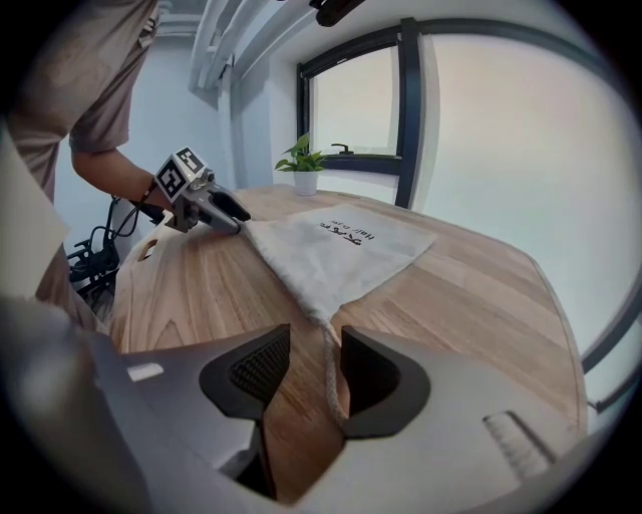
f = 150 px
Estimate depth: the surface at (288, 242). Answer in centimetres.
I'd say 23.3 centimetres.
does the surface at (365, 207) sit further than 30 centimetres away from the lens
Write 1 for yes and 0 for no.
1
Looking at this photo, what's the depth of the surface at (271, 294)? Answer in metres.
It's about 0.149 metres away.
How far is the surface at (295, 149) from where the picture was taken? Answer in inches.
It's 19.9 inches away.
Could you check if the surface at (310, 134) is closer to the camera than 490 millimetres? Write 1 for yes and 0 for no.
0
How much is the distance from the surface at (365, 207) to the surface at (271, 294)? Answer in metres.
Close to 0.397 metres.
